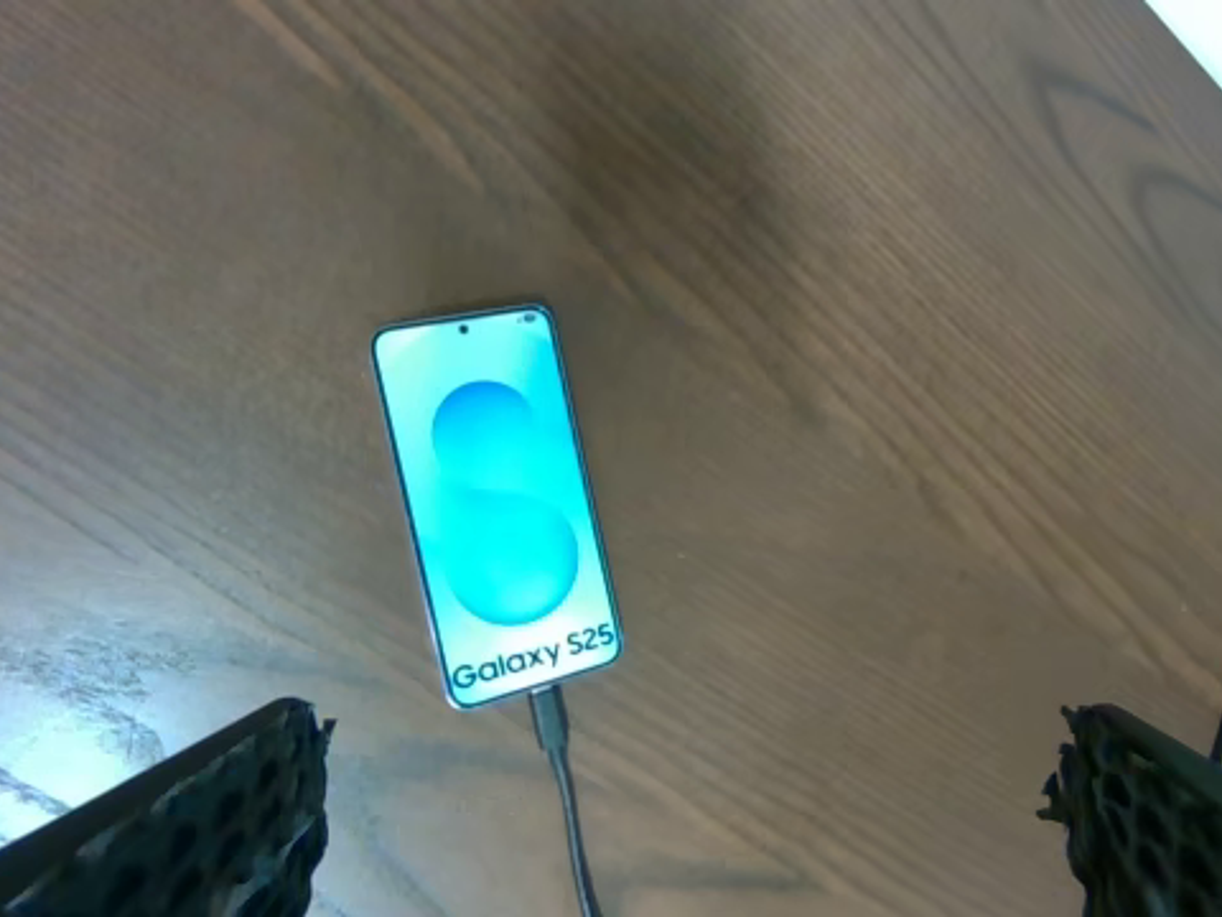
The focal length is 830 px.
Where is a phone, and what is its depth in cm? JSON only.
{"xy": [467, 368], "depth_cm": 31.1}
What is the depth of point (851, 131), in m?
0.400
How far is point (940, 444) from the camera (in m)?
0.414
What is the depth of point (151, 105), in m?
0.279
